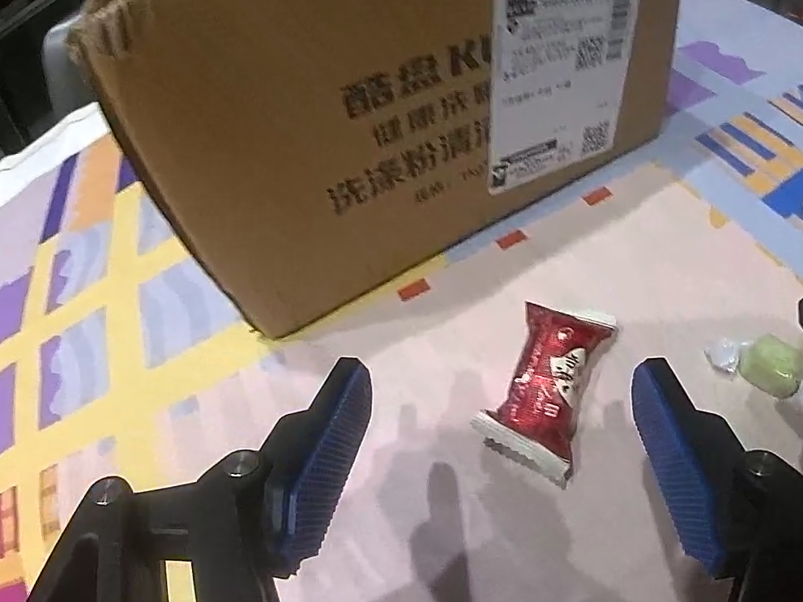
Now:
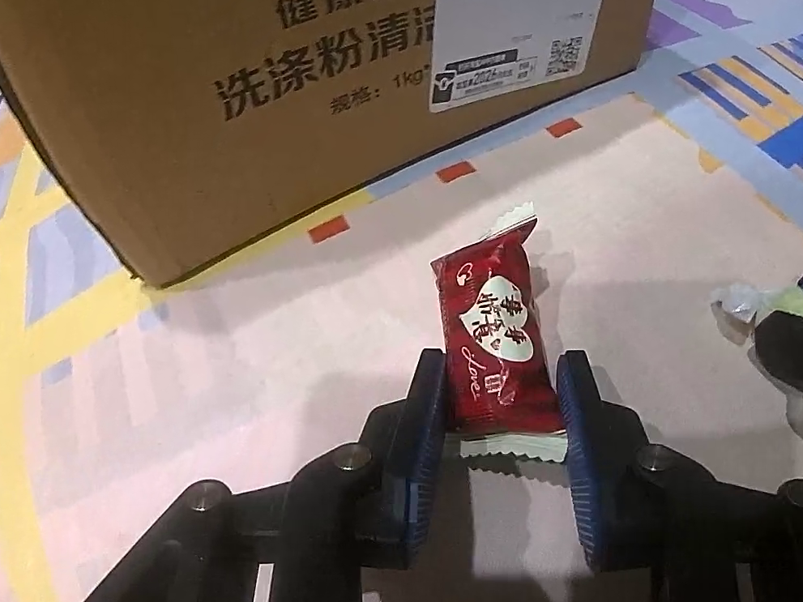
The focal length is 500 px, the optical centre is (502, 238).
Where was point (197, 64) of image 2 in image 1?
[314, 177]
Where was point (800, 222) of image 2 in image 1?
[794, 266]
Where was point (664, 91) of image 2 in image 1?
[682, 155]
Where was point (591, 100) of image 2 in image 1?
[619, 169]
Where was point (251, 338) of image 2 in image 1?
hidden
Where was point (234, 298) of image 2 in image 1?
[341, 346]
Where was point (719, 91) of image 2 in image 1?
[729, 151]
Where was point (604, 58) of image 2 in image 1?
[629, 133]
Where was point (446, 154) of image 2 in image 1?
[503, 224]
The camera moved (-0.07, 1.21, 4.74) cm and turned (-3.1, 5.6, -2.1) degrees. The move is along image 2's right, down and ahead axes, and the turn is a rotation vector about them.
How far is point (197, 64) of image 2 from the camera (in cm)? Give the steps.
In image 1: (314, 177)
Lens distortion: too large to triangulate
Depth by eye: about 10.3 cm
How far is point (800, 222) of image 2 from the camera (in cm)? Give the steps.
In image 1: (794, 266)
Lens distortion: too large to triangulate
Depth by eye: about 16.9 cm
